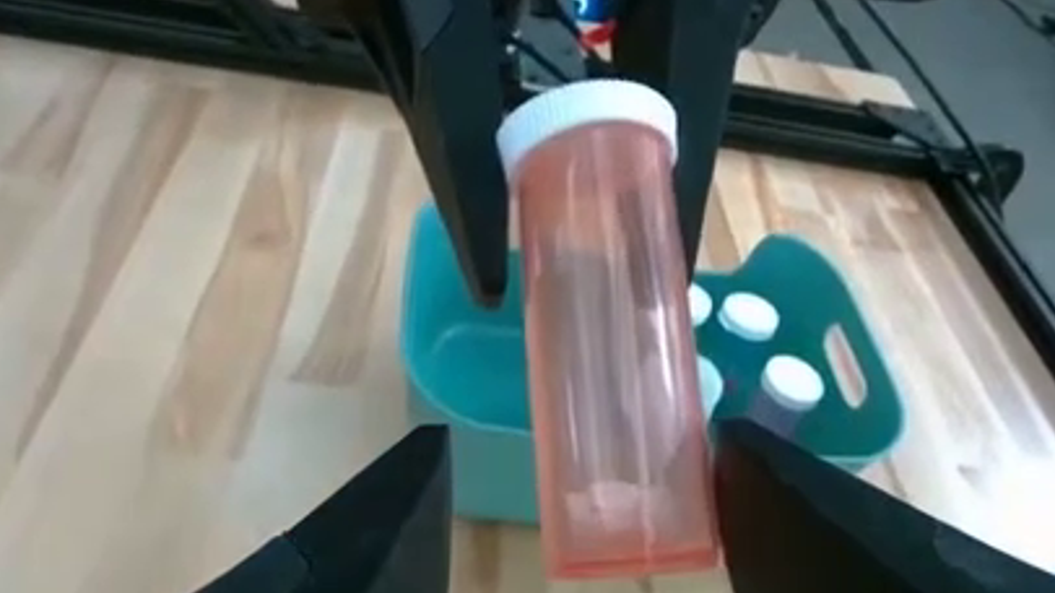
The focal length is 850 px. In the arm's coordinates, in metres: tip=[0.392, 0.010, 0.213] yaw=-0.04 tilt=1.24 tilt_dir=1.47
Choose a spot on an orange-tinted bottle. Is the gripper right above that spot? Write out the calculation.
Orange-tinted bottle: pixel (585, 144)
Where the gripper would land: (601, 465)
Gap right in the image ≈ -0.007 m
Gap up in the image ≈ 0.028 m
Image right, in the arm's axes = (cos(yaw), sin(yaw)) = (cos(-0.04), sin(-0.04)) = (0.999, -0.040)
Image up, in the arm's axes = (-sin(yaw), cos(yaw)) = (0.040, 0.999)
Move = gap right × image right + gap up × image up = -0.007 × (0.999, -0.040) + 0.028 × (0.040, 0.999) = (-0.006, 0.028) m
Goal = tip + move = (0.392, 0.010) + (-0.006, 0.028) = (0.386, 0.038) m
Distance to move = √((-0.006)² + 0.028²) = 0.029 m
Lined up (within 0.02 m)? 0.029 ≥ 0.02, so no
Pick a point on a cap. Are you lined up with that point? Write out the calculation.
Cap: pixel (793, 383)
Where the gripper would land: (601, 465)
Gap right in the image ≈ 0.133 m
Gap up in the image ≈ 0.186 m
Image right, in the arm's axes = (cos(yaw), sin(yaw)) = (cos(-0.04), sin(-0.04)) = (0.999, -0.040)
Image up, in the arm's axes = (-sin(yaw), cos(yaw)) = (0.040, 0.999)
Move = gap right × image right + gap up × image up = 0.133 × (0.999, -0.040) + 0.186 × (0.040, 0.999) = (0.140, 0.180) m
Goal = tip + move = (0.392, 0.010) + (0.140, 0.180) = (0.532, 0.190) m
Distance to move = √(0.140² + 0.180²) = 0.228 m
Lined up (within 0.02 m)? 0.228 ≥ 0.02, so no
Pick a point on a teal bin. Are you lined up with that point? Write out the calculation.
Teal bin: pixel (463, 342)
Where the gripper would land: (601, 465)
Gap right in the image ≈ -0.005 m
Gap up in the image ≈ 0.248 m
Image right, in the arm's axes = (cos(yaw), sin(yaw)) = (cos(-0.04), sin(-0.04)) = (0.999, -0.040)
Image up, in the arm's axes = (-sin(yaw), cos(yaw)) = (0.040, 0.999)
Move = gap right × image right + gap up × image up = -0.005 × (0.999, -0.040) + 0.248 × (0.040, 0.999) = (0.005, 0.248) m
Goal = tip + move = (0.392, 0.010) + (0.005, 0.248) = (0.397, 0.258) m
Distance to move = √(0.005² + 0.248²) = 0.248 m
Lined up (within 0.02 m)? 0.248 ≥ 0.02, so no
